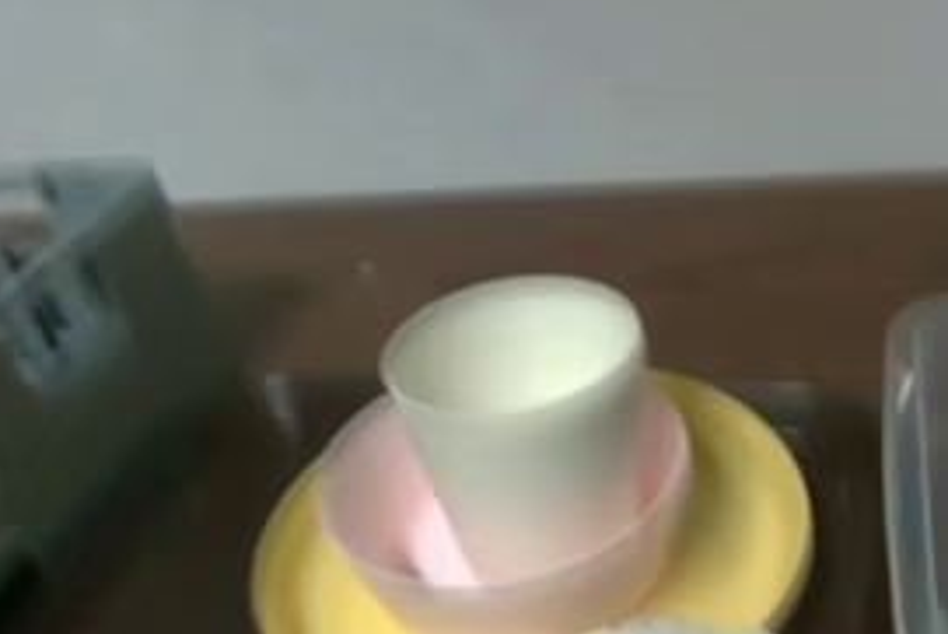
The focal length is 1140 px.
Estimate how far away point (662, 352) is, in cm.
48.9
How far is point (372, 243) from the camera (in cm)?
62.3
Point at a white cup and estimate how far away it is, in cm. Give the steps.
Position in the image: (519, 359)
Endpoints: (482, 284), (601, 545)
Apparent size = √((601 - 482)² + (545 - 284)²) = 287 px
True size ≈ 9.0 cm
Depth = focal length × true size / apparent size = 1140 × 9.0 / 287 = 35.7 cm
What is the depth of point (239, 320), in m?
0.579
